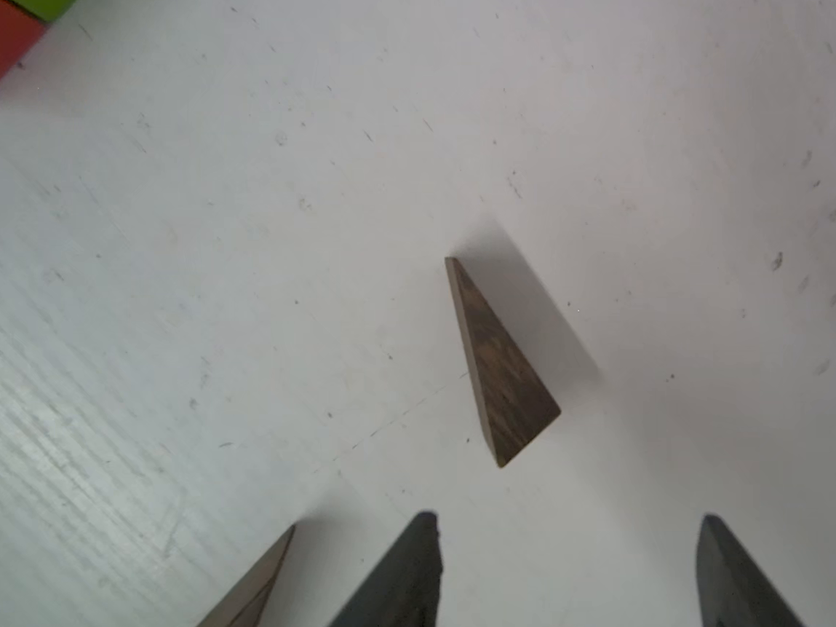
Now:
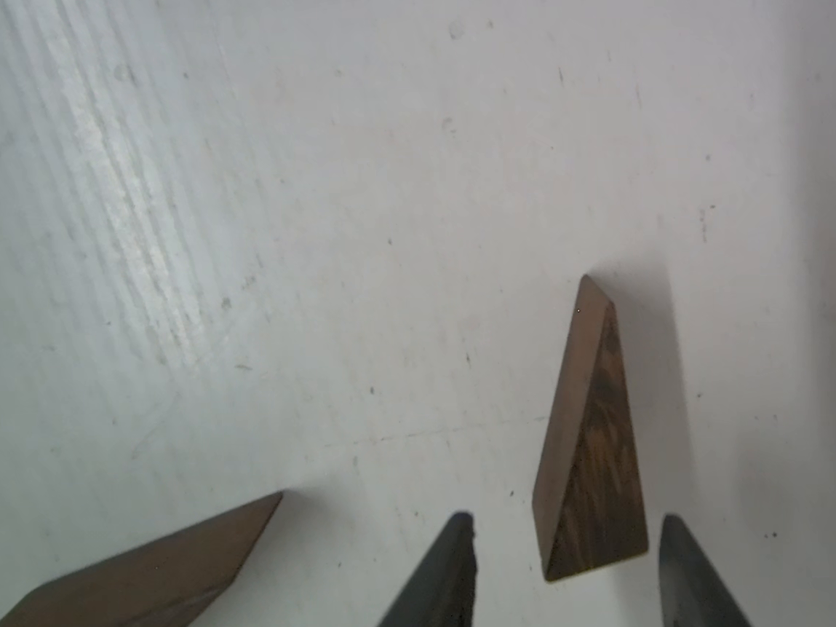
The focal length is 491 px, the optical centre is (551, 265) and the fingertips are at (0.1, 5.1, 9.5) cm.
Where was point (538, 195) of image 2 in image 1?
[389, 220]
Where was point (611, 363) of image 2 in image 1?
[473, 297]
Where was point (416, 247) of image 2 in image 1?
[317, 296]
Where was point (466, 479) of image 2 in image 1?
[428, 447]
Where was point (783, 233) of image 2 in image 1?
[572, 166]
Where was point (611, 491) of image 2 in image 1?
[514, 382]
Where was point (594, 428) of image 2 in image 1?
[481, 344]
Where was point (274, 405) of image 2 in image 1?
[261, 461]
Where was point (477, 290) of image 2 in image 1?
[375, 305]
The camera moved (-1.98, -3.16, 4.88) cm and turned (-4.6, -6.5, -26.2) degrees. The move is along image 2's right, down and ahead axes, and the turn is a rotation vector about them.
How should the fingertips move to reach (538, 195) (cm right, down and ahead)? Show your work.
Match in image 1: (389, 220)
Lens distortion: small
Corrected for the turn = (389, 220) rotated by (4.6, 6.5, 26.2) degrees = (489, 129)
Parallax in y = 129 - 195 = -66 px
Pixels from centre = 129 - 265 = -136 px
Depth = (focal length × move down - pixels from centre × move ahead) / parallax = (491 × (-3.16) - (-136) × 4.88) / (-66) = (-1551.56 - (-663.68)) / (-66) = -887.88 / (-66) = 13.5 cm
Right of the camera = (x - centre x) × depth / focal length = (538 - 551) × 13.5 / 491 = -0.4 cm
Down from the camera = (y - centre y) × depth / focal length = (195 - 265) × 13.5 / 491 = -1.9 cm
Offset = (right, down, depth) - fingertips = (-0.4, -1.9, 13.5) - (0.1, 5.1, 9.5) = (-0.5, -7.0, 4.0) cm
Would the fingertips close on that exact spot? no
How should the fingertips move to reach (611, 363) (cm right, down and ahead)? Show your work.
Match in image 1: (473, 297)
Lens distortion: small
Corrected for the turn = (473, 297) rotated by (4.6, 6.5, 26.2) degrees = (530, 234)
Parallax in y = 234 - 363 = -129 px
Pixels from centre = 234 - 265 = -31 px
Depth = (focal length × move down - pixels from centre × move ahead) / parallax = (491 × (-3.16) - (-31) × 4.88) / (-129) = (-1551.56 - (-151.28)) / (-129) = -1400.28 / (-129) = 10.9 cm
Right of the camera ≈ 1.3 cm
Down from the camera ≈ 2.0 cm
Offset = (right, down, depth) - fingertips = (1.3, 2.0, 10.9) - (0.1, 5.1, 9.5) = (1.2, -3.1, 1.4) cm
Would the fingertips close on that exact spot? no
